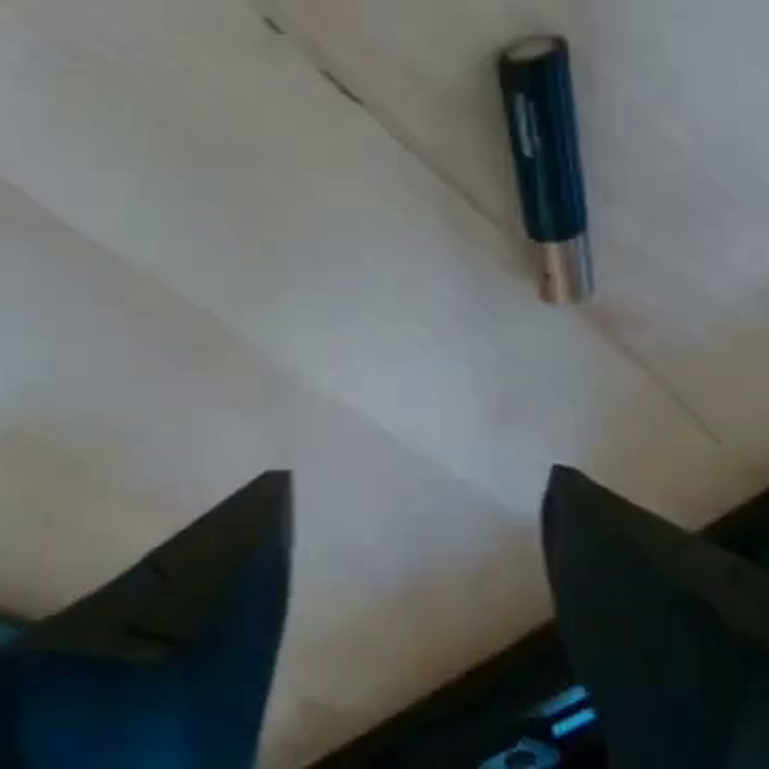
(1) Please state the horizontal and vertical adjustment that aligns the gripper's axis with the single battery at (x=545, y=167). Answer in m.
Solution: Right 0.021 metres and up 0.049 metres
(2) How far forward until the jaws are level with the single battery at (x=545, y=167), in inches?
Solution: 1.1 inches
